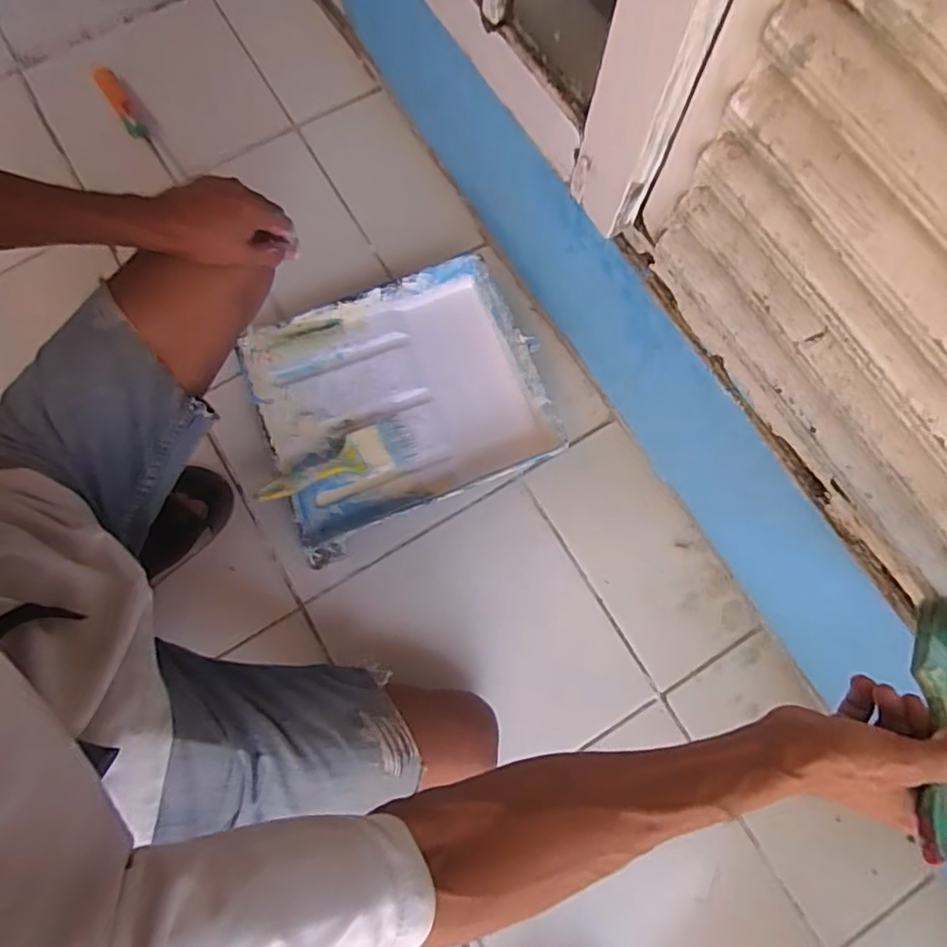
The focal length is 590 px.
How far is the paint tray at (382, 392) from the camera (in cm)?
76.4
